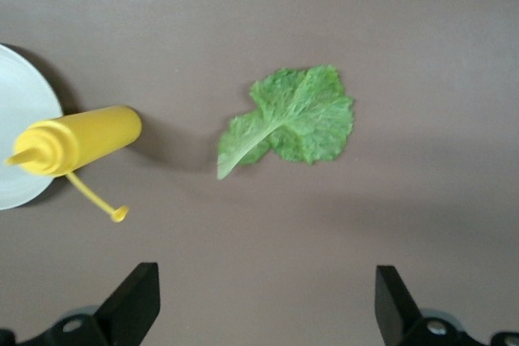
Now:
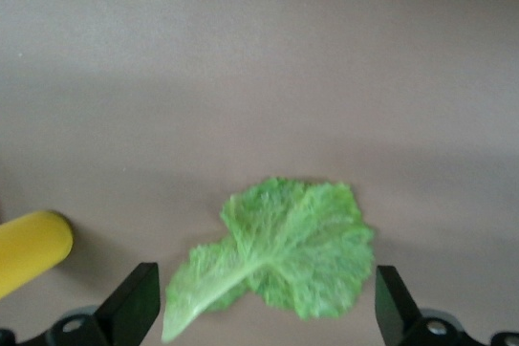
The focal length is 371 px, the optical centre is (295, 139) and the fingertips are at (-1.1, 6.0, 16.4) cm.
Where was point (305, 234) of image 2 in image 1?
[307, 102]
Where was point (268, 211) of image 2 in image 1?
[280, 92]
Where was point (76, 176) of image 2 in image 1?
[140, 78]
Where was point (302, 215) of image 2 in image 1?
[305, 88]
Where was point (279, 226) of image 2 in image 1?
[289, 100]
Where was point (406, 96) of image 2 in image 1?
[370, 7]
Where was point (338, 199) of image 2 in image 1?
[328, 78]
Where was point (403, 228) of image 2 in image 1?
[372, 98]
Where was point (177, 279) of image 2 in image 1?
[223, 138]
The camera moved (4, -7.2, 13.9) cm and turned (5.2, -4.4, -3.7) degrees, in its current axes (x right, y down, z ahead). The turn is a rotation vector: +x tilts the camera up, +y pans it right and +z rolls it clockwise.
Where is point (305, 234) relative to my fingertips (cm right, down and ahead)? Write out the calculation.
In image 1: (307, 102)
Lens distortion: small
Corrected for the turn = (307, 102) rotated by (-5.2, 4.4, 3.7) degrees = (337, 137)
Shift in y = 137 - 234 = -97 px
Pixels from centre = 137 - 139 = -2 px
Depth = (focal length * move down - pixels from centre * move ahead) / shift = (371 * (-7.2) - (-2) * 13.9) / (-97) = (-2671.2 - (-27.8)) / (-97) = -2643.4 / (-97) = 27.3 cm
Right of the camera = (x - centre x) * depth / focal length = (305 - 295) * 27.3 / 371 = 0.7 cm
Down from the camera = (y - centre y) * depth / focal length = (234 - 139) * 27.3 / 371 = 7.0 cm
From the fingertips = (right, down, depth) - fingertips = (0.7, 7.0, 27.3) - (-1.1, 6.0, 16.4) = (1.8, 1.0, 10.9) cm
Would closing now pinch that exact spot? no
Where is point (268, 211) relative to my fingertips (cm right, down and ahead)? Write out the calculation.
In image 1: (280, 92)
Lens distortion: small
Corrected for the turn = (280, 92) rotated by (-5.2, 4.4, 3.7) degrees = (310, 126)
Shift in y = 126 - 211 = -85 px
Pixels from centre = 126 - 139 = -13 px
Depth = (focal length * move down - pixels from centre * move ahead) / shift = (371 * (-7.2) - (-13) * 13.9) / (-85) = (-2671.2 - (-180.7)) / (-85) = -2490.5 / (-85) = 29.3 cm
Right of the camera = (x - centre x) * depth / focal length = (268 - 295) * 29.3 / 371 = -2.1 cm
Down from the camera = (y - centre y) * depth / focal length = (211 - 139) * 29.3 / 371 = 5.7 cm
From the fingertips = (right, down, depth) - fingertips = (-2.1, 5.7, 29.3) - (-1.1, 6.0, 16.4) = (-1.0, -0.3, 12.9) cm
Would closing now pinch that exact spot? no
